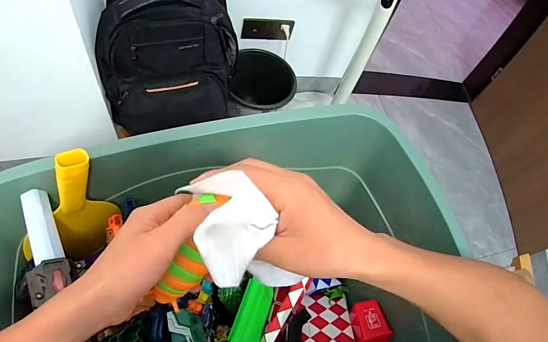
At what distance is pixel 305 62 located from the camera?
1119mm

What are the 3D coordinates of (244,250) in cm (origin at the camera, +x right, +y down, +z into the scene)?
(-1.9, 5.3, 23.2)

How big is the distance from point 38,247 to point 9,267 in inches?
3.82

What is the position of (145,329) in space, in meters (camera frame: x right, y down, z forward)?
(-0.124, 0.160, 0.314)

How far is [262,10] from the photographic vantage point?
94.0cm

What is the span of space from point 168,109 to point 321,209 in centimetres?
68.5

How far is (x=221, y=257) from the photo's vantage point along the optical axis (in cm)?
21.9

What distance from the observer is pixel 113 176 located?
1.222ft

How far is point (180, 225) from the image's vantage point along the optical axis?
226 millimetres

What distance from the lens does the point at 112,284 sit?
200 mm

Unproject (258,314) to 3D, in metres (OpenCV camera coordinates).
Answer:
(-0.015, 0.183, 0.432)

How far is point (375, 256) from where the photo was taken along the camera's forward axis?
262 mm

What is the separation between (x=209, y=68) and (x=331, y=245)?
26.37 inches

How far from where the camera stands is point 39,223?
11.65 inches

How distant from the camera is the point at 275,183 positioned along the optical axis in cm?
26.1

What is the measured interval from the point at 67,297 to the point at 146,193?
0.217 metres
